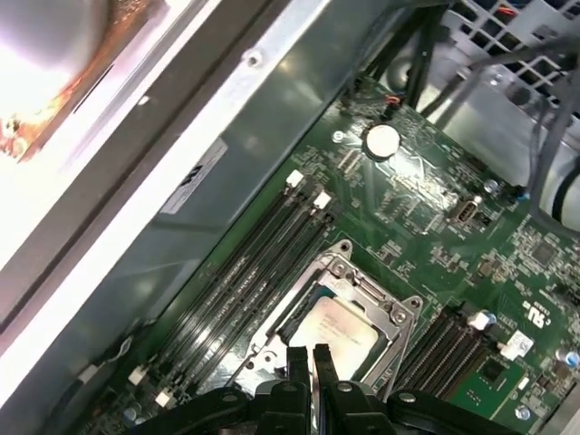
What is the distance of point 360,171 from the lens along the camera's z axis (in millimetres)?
227

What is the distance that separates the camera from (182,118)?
0.253ft

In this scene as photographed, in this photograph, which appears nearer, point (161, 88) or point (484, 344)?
point (161, 88)

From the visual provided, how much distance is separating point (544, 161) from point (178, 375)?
0.771 feet

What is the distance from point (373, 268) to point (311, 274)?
39mm

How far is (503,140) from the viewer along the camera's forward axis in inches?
9.44

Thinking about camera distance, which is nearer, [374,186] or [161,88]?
[161,88]

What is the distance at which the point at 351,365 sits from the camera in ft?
0.699

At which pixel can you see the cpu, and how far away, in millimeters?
[335,328], 214 millimeters

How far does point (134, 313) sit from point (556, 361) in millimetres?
249

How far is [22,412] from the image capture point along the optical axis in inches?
5.42

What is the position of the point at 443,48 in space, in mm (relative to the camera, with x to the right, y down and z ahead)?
(108, -120, 248)

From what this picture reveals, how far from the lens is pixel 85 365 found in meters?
0.171

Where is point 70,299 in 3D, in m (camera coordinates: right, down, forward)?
(-0.047, 0.017, 0.076)

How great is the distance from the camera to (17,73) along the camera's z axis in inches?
8.73

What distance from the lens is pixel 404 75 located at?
243 millimetres

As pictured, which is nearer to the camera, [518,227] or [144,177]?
[144,177]
